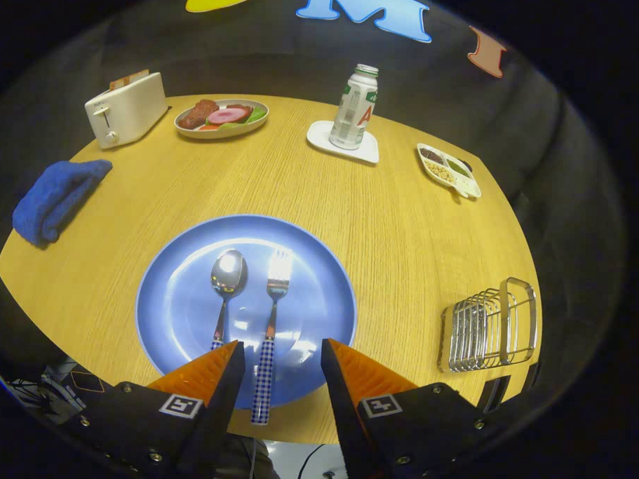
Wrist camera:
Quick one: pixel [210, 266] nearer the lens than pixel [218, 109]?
yes
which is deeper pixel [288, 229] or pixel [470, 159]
pixel [470, 159]
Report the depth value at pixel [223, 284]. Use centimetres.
19.6
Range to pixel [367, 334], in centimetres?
21.2
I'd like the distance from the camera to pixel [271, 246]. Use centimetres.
24.0
